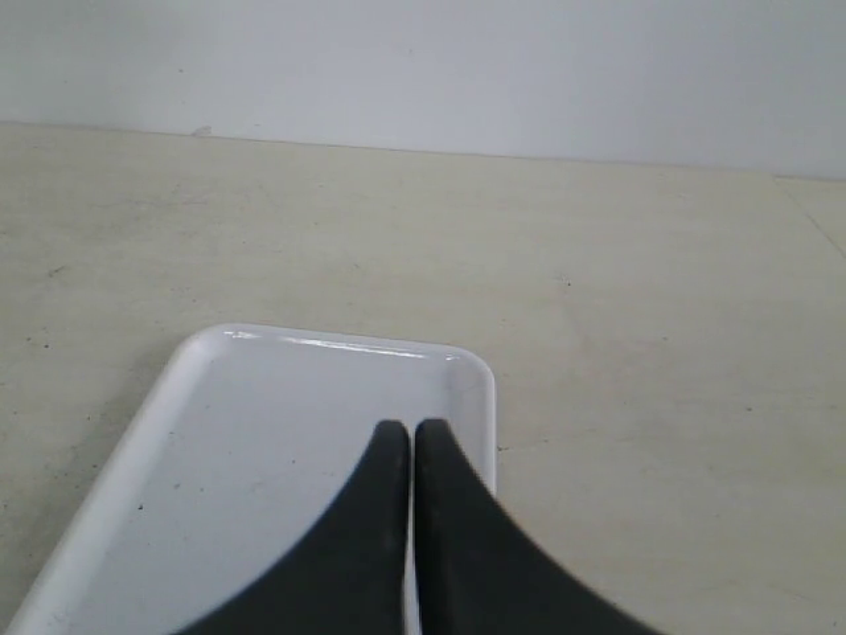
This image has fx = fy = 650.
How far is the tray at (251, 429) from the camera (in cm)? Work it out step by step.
Real size ≈ 23.5 cm
Opposite edges: (62, 537), (471, 354)
Size in pixels = √((471 - 62)² + (537 - 354)²) = 448 px
Depth = focal length × real size / size in pixels = 650 × 23.5 / 448 = 34.1 cm
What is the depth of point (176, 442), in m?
0.352
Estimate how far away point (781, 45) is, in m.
0.585
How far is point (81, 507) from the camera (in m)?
0.313
